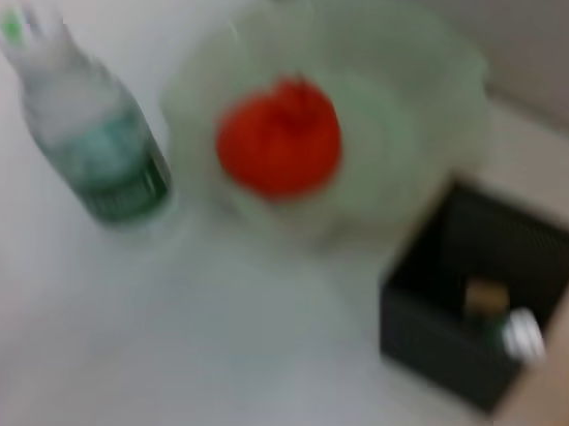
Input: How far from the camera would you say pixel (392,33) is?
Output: About 0.463m.
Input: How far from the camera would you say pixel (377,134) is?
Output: About 0.463m.
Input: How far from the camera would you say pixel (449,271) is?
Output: About 0.384m.
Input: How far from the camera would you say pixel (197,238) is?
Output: About 0.438m.
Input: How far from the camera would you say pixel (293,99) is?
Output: About 0.409m.
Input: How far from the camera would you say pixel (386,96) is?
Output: About 0.478m.
